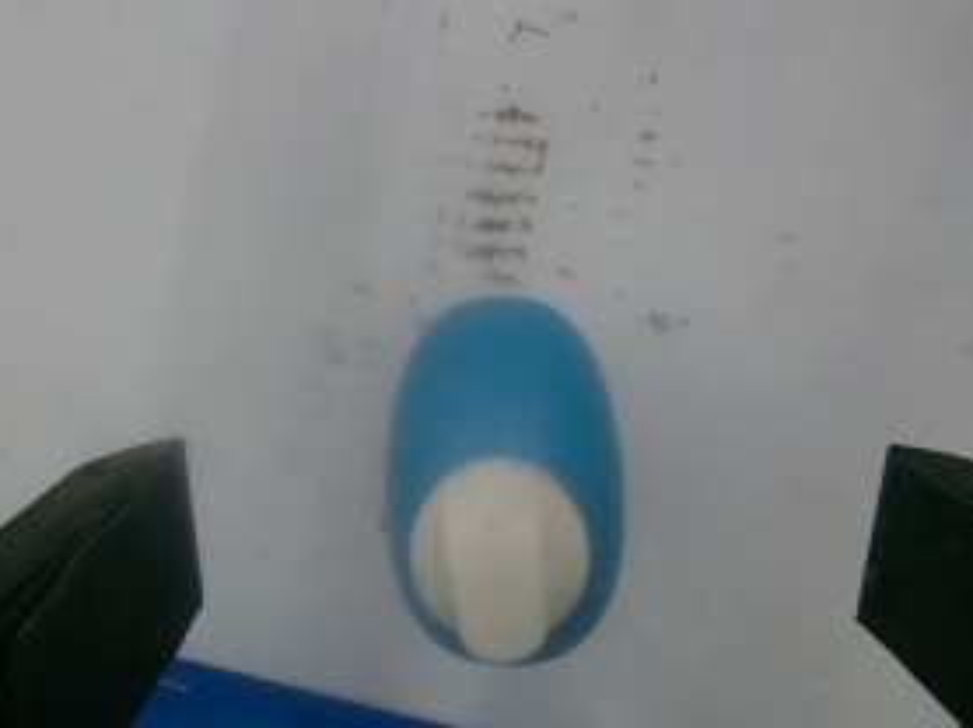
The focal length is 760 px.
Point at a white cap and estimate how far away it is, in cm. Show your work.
Location: (498, 547)
Edge pixels: (434, 489), (563, 617)
Span in pixels = √((563 - 434)² + (617 - 489)²) = 182 px
True span ≈ 3.4 cm
Depth = focal length · true span / span in pixels = 760 · 3.4 / 182 = 14.2 cm
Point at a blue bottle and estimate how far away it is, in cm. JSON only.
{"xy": [505, 453], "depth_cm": 14.8}
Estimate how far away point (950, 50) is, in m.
0.293
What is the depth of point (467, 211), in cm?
31.7
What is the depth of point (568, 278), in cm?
31.6
